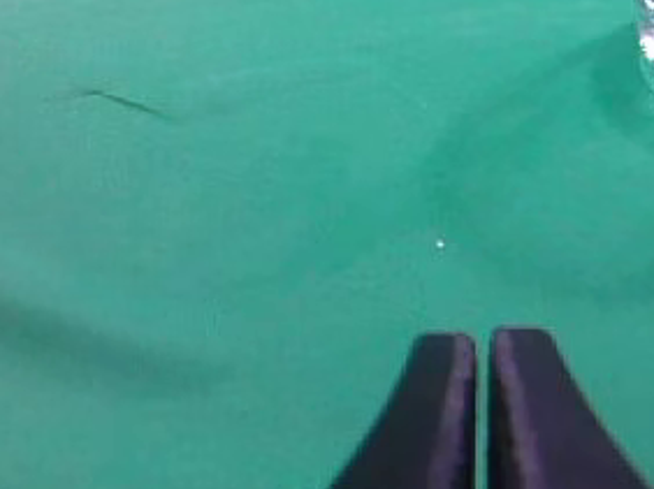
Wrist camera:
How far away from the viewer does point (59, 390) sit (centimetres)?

29.9 cm

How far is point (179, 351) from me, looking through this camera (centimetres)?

30.1 cm

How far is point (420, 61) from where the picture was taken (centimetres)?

36.9 cm

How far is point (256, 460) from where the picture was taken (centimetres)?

27.4 cm

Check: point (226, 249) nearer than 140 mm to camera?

no

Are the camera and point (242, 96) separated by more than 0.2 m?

yes

